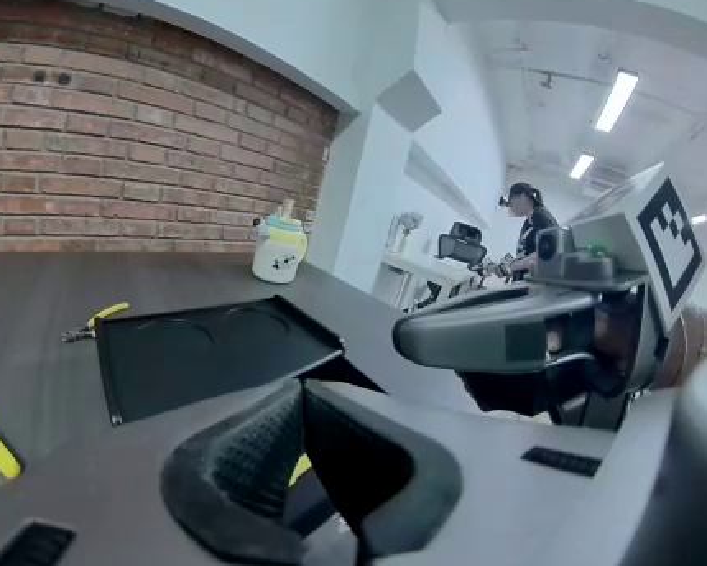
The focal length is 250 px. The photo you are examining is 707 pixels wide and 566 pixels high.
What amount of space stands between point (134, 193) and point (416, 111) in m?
1.243

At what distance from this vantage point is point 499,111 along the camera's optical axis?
299.2cm

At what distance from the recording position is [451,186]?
93.39 inches

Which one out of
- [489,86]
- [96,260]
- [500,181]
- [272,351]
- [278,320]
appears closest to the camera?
[272,351]

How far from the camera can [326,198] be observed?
3.645 feet

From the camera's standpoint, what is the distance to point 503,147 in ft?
12.769

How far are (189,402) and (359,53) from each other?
50.23 inches

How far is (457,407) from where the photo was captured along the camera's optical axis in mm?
368

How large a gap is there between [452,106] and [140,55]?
2.136 m

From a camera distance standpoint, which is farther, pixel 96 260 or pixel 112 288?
pixel 96 260

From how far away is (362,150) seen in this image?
38.71 inches

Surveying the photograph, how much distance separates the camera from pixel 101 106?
13.40 inches

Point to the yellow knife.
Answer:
[298,471]

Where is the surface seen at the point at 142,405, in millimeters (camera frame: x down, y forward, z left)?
(93, 128, 144)

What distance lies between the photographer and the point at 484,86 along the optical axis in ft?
7.442

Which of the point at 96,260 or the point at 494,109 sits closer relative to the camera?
the point at 96,260

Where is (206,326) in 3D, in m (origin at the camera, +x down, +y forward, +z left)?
(0.051, 0.239, 0.158)

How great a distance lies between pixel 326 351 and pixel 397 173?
1.185m
